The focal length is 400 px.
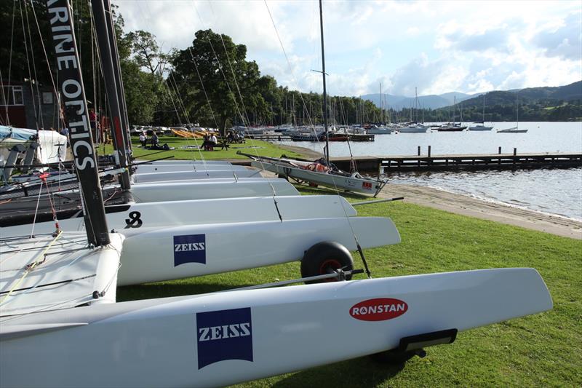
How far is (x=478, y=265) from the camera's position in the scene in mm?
5582

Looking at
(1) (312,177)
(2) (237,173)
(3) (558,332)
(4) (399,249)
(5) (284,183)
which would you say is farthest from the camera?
(1) (312,177)

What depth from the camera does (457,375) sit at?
308cm

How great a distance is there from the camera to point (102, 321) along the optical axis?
245 cm

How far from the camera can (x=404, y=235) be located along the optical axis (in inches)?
282

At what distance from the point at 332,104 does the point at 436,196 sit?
6153cm

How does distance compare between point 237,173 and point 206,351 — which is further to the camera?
point 237,173

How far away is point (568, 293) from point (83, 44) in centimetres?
2778

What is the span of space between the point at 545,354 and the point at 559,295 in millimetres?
1517

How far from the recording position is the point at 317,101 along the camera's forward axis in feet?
257

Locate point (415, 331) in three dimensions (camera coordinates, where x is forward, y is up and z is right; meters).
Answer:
(2.99, -1.04, 0.94)

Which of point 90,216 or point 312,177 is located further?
point 312,177

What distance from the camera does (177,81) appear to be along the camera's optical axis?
4022cm

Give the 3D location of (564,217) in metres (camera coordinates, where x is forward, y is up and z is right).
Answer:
(13.06, -0.77, 9.05)

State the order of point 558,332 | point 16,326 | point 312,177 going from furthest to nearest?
point 312,177 > point 558,332 > point 16,326

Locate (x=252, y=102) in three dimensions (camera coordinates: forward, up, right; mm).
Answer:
(38344, 8887, -3703)

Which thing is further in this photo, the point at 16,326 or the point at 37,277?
the point at 37,277

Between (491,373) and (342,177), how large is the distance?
10.7 m

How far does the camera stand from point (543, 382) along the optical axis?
2998mm

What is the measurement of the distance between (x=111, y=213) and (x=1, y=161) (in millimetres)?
7602

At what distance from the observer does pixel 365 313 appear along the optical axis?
293cm

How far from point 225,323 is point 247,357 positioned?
27 centimetres

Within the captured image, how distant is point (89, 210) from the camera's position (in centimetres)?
334
